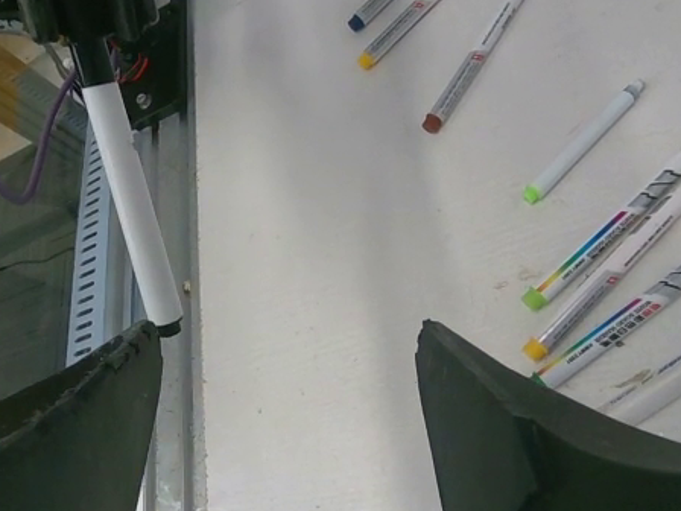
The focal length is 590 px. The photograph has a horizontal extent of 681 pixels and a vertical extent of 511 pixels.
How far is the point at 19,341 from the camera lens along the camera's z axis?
464mm

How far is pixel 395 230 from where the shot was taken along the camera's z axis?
0.346 meters

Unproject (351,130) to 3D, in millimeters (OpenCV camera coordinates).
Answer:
(7, -81, 388)

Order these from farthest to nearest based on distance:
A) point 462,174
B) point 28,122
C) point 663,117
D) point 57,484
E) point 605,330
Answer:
point 28,122 > point 462,174 > point 663,117 > point 605,330 > point 57,484

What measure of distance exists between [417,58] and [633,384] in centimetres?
23.2

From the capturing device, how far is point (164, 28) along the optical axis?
1.661 feet

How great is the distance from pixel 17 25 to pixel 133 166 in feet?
0.220

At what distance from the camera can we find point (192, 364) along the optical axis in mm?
374

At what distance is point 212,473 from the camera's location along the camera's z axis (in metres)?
0.339

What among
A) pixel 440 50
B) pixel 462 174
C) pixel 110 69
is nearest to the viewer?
pixel 110 69

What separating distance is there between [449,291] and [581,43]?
0.519 ft

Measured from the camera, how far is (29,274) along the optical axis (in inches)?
19.30

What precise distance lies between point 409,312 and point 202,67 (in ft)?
0.934

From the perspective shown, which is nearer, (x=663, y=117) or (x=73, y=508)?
(x=73, y=508)

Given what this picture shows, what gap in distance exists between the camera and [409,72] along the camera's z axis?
38.4cm

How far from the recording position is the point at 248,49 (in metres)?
0.462

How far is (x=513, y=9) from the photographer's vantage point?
363 mm

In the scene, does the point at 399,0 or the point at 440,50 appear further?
the point at 399,0

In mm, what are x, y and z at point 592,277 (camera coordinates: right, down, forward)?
(116, 10, 281)

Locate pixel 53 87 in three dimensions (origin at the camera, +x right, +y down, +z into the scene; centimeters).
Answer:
(-30.5, -17.9, 60.8)

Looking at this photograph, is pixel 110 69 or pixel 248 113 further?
pixel 248 113

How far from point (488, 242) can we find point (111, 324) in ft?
0.890

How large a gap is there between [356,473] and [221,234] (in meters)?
0.185
